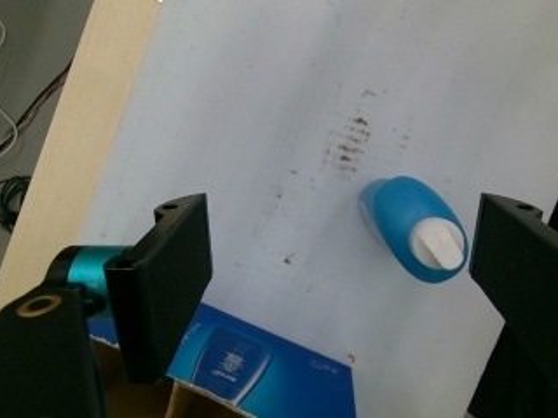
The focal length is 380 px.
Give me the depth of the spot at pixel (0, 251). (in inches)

49.3 inches.

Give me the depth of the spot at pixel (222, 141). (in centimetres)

44.7 centimetres.

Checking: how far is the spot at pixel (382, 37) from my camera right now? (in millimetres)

417 millimetres.

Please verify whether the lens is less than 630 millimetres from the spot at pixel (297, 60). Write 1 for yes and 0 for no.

1

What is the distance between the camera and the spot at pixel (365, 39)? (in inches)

16.5 inches.

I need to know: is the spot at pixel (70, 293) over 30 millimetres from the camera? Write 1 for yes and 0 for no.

1

